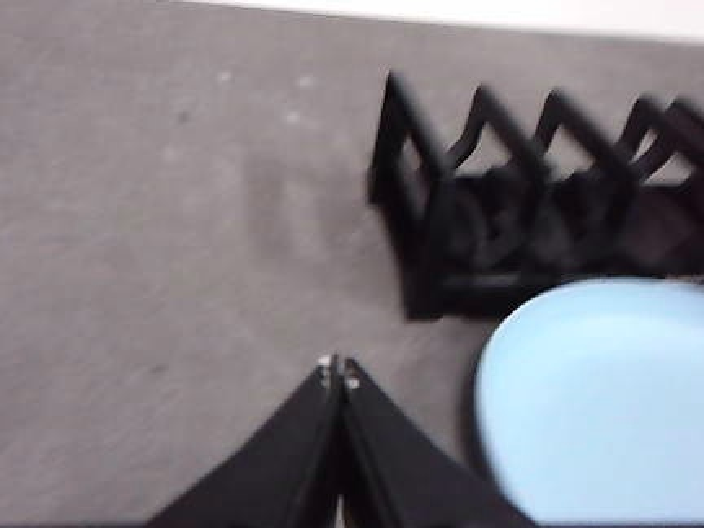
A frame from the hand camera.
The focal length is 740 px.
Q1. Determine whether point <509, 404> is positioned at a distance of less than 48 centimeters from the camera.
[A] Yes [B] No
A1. A

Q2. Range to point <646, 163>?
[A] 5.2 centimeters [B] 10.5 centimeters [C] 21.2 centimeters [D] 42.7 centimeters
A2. D

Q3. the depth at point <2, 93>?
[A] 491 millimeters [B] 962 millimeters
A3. A

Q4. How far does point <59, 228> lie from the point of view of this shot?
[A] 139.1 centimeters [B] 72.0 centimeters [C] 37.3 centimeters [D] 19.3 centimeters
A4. C

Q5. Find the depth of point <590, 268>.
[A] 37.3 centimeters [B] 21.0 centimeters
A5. A

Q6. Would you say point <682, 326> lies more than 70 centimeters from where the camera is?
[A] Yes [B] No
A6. B

